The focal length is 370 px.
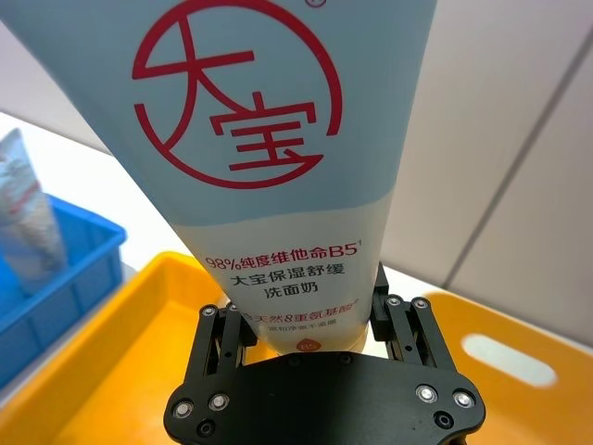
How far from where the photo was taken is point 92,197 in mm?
509

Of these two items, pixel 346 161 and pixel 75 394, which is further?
pixel 75 394

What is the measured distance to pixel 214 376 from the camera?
117 mm

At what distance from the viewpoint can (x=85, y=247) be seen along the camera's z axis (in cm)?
39.5

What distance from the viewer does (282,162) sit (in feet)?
0.264

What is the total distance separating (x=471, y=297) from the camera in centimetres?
51.9

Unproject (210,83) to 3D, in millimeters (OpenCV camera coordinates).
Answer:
(-16, -25, 66)

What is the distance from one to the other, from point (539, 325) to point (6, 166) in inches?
24.79

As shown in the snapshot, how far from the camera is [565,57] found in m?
0.329

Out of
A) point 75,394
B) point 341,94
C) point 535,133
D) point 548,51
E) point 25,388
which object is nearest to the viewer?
point 341,94

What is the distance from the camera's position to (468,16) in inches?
13.34

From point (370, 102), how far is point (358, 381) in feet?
0.277

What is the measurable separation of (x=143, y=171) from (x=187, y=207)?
13mm

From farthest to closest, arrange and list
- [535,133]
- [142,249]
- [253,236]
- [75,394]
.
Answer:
[142,249], [535,133], [75,394], [253,236]

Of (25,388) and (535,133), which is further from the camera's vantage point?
(535,133)

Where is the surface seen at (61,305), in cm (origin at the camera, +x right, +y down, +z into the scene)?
(-21.2, 7.5, 32.3)

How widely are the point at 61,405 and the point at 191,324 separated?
0.123 meters

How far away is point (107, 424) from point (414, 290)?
377 mm

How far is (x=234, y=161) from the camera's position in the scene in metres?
0.079

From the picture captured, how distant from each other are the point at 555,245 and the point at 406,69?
466mm

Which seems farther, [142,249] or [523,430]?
[142,249]

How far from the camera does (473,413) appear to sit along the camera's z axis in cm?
10.2

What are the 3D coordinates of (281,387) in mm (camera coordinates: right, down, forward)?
(-5, 52, 114)
